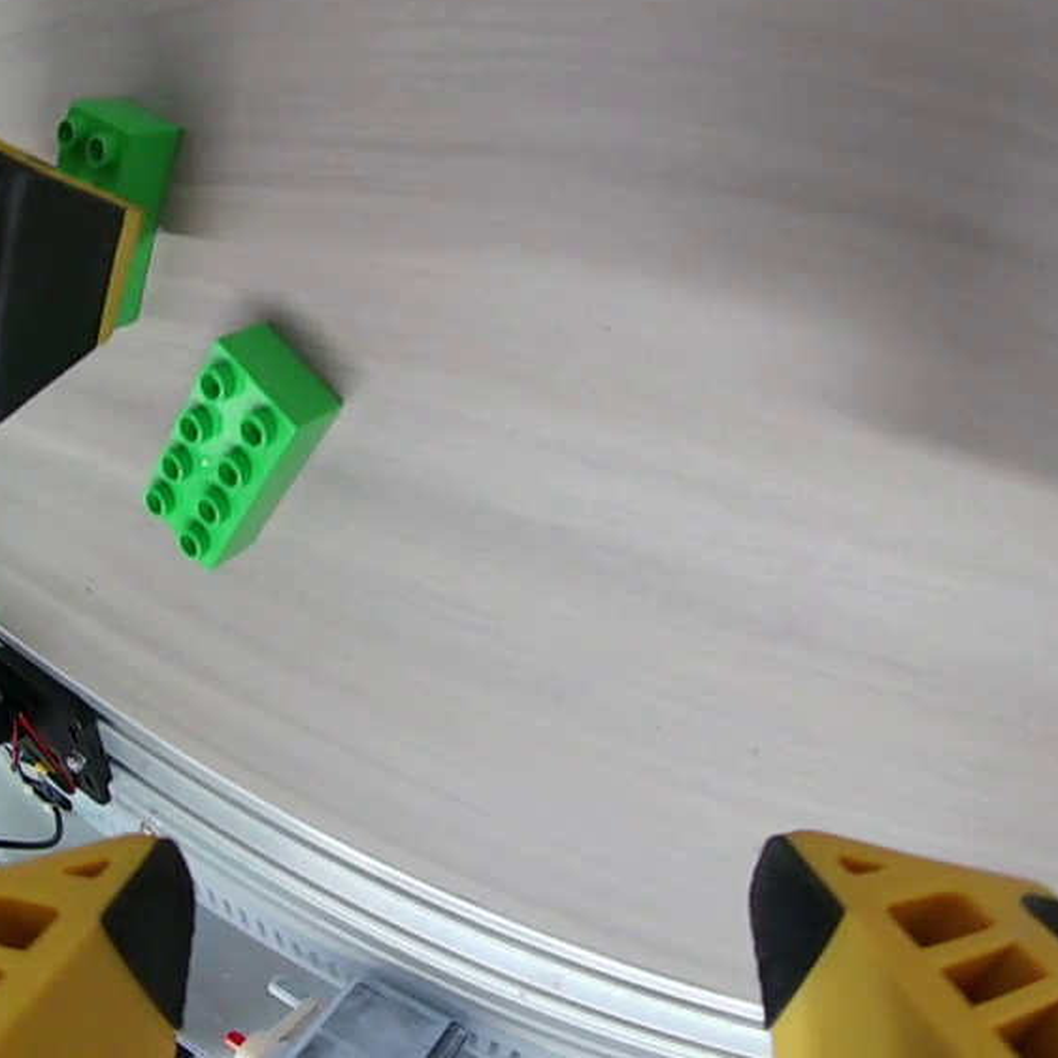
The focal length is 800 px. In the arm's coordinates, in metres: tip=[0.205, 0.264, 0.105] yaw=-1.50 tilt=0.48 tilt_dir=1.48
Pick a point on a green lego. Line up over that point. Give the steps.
Green lego: pixel (257, 415)
Spot straight below the gripper: (698, 564)
Offset right in the image ≈ -0.100 m
Offset up in the image ≈ 0.026 m
Image right, in the arm's axes = (cos(yaw), sin(yaw)) = (cos(-1.50), sin(-1.50)) = (0.071, -0.997)
Image up, in the arm's axes = (-sin(yaw), cos(yaw)) = (0.997, 0.071)
Move = offset right * image right + offset up * image up = -0.100 * (0.071, -0.997) + 0.026 * (0.997, 0.071) = (0.019, 0.102) m
New position = tip + move = (0.205, 0.264) + (0.019, 0.102) = (0.224, 0.366) m
Distance to move = sqrt(0.019^2 + 0.102^2) = 0.104 m
Lined up before moving (within 0.02 m)? 0.104 >= 0.02, so no
